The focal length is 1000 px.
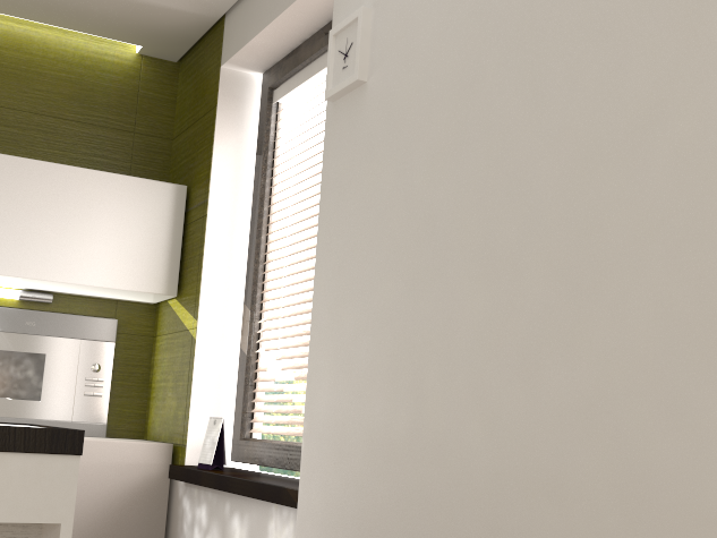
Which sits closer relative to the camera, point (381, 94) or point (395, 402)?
point (395, 402)

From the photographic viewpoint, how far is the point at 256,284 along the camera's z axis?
360cm

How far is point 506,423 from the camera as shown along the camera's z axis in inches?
65.4

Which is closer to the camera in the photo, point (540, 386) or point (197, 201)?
point (540, 386)

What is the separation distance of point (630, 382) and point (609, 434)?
8 cm

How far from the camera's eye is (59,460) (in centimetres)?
212

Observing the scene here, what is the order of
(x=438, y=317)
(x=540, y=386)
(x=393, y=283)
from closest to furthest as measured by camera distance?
(x=540, y=386)
(x=438, y=317)
(x=393, y=283)

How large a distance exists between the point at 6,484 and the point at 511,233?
116 centimetres

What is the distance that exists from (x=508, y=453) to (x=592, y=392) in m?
0.23

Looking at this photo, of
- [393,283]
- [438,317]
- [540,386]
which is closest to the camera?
[540,386]

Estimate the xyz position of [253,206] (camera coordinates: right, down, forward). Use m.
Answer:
(-0.39, -0.23, 3.70)

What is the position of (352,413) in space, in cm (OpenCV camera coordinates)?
(-1, 31, 217)

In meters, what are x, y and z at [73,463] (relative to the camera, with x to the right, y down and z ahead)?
(-0.60, 0.41, 2.13)

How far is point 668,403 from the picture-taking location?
1.34 meters

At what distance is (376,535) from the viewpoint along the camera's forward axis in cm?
200

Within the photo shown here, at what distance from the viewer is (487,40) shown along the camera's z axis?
187 cm

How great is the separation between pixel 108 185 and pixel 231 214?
475mm

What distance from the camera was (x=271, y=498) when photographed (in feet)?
8.71

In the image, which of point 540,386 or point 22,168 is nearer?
point 540,386

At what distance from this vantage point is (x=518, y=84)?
1762mm

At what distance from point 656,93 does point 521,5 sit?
43cm

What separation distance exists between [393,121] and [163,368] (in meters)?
2.04

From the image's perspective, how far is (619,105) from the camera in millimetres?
1511
